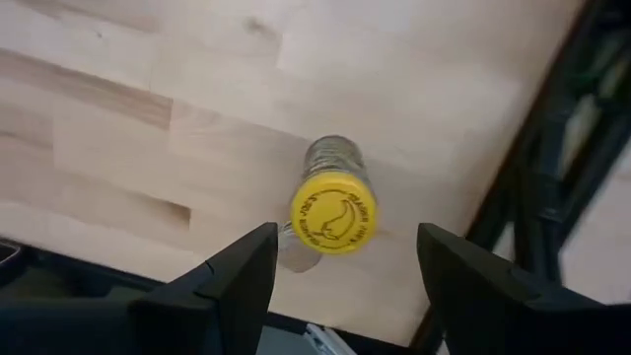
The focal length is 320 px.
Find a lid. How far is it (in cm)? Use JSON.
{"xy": [333, 203], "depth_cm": 17.2}
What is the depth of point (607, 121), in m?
0.234
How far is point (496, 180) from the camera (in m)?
0.270
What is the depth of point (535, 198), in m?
0.225
